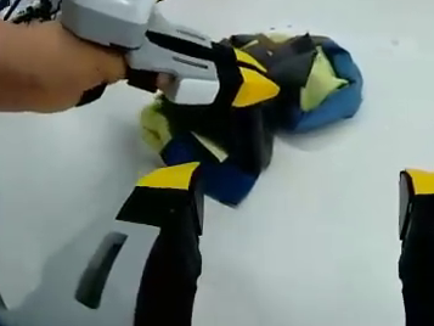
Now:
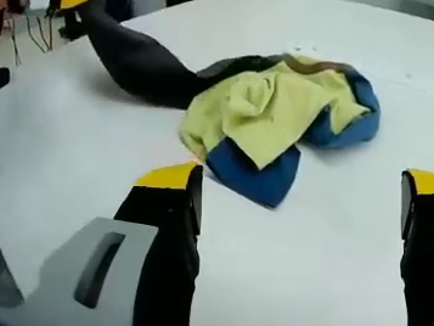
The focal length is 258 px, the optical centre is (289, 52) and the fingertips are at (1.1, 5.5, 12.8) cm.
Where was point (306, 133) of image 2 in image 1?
[278, 114]
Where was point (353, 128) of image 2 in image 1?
[329, 103]
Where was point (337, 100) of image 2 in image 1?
[311, 75]
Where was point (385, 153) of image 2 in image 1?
[372, 128]
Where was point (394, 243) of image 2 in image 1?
[390, 235]
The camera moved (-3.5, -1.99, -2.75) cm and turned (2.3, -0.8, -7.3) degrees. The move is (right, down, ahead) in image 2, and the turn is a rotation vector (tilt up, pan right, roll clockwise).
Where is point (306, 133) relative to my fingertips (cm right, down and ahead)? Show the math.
Match in image 1: (278, 114)
Lens distortion: small
With the camera's turn undone = (278, 114) rotated by (-2.3, 0.8, 7.3) degrees = (273, 123)
Shift in x = 273 - 306 = -33 px
Pixels from centre = 273 - 289 = -16 px
Depth = (focal length * move right - pixels from centre * move ahead) / shift = (258 * (-3.5) - (-16) * (-2.75)) / (-33) = (-903 - 44) / (-33) = -947 / (-33) = 28.7 cm
Right of the camera ≈ 2.1 cm
Down from the camera ≈ 9.3 cm
Offset = (right, down, depth) - fingertips = (2.1, 9.3, 28.7) - (1.1, 5.5, 12.8) = (1.0, 3.8, 15.9) cm
If I closed now, would that point be between the fingertips? no
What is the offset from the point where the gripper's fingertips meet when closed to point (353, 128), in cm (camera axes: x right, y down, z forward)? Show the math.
Match in image 1: (329, 103)
Lens distortion: too large to triangulate
Depth by eye ≈ 27.1 cm
Right of the camera ≈ 7.1 cm
Down from the camera ≈ 8.4 cm
Offset = (right, down, depth) - fingertips = (7.1, 8.4, 27.1) - (1.1, 5.5, 12.8) = (6.0, 2.9, 14.3) cm
If I closed now, would that point be between the fingertips? no
